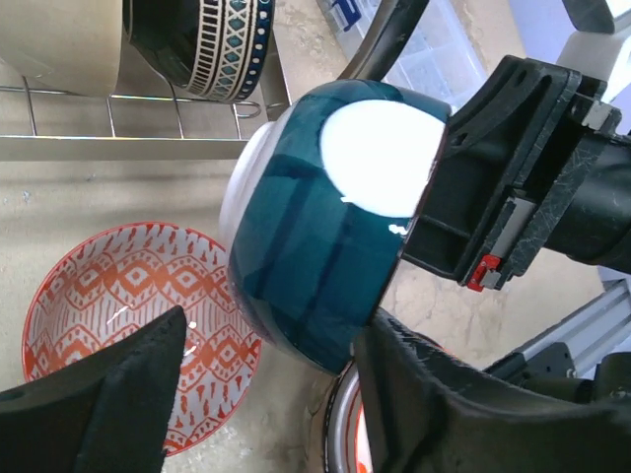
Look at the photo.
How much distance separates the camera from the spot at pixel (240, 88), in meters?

Estimated at 0.225 m.

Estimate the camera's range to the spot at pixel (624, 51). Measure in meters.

That's 0.168 m.

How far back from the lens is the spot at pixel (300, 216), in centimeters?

The spot at pixel (300, 216) sits about 12.7 cm away.

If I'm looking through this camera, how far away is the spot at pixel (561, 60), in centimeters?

Roughly 19.6 cm from the viewpoint.

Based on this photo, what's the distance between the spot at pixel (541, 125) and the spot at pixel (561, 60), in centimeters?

Just about 5.0 cm.

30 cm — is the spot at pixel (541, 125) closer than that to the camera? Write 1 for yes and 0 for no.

1

